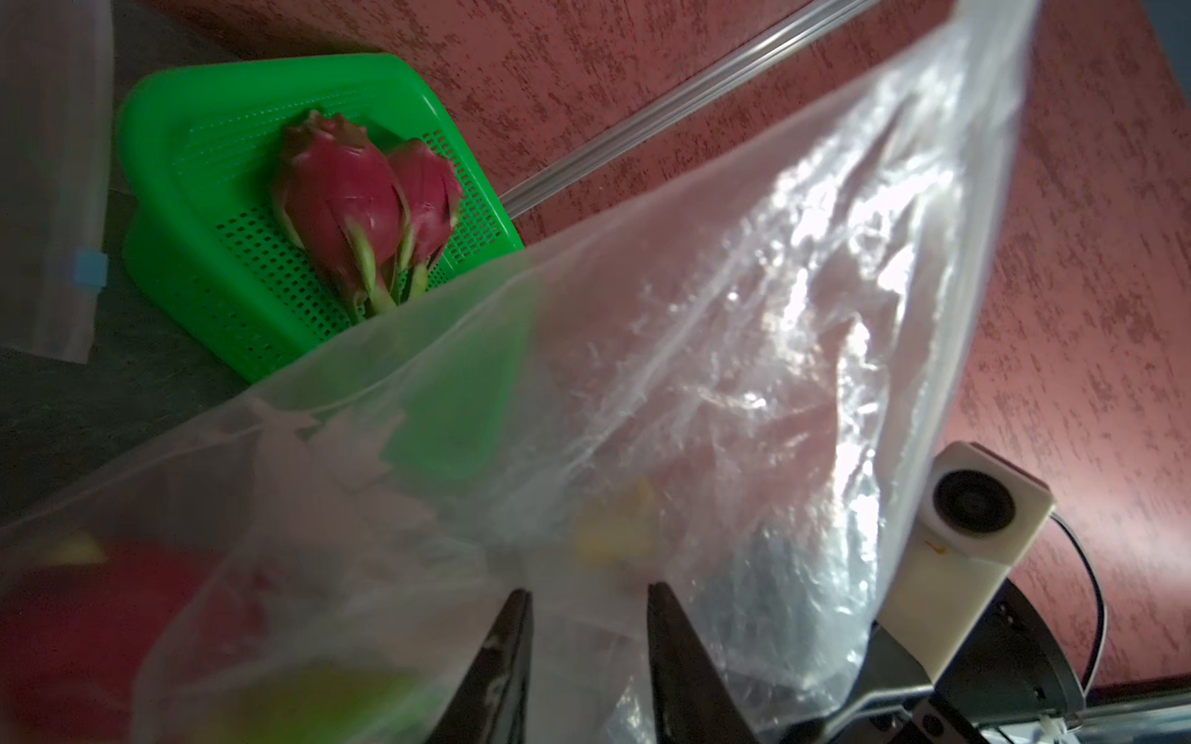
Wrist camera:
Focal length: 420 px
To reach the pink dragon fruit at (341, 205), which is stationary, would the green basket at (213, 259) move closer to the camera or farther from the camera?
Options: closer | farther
farther
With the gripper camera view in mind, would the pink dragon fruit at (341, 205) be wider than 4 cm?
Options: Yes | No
Yes
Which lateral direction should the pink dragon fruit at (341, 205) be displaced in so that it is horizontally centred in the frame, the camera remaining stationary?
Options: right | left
right
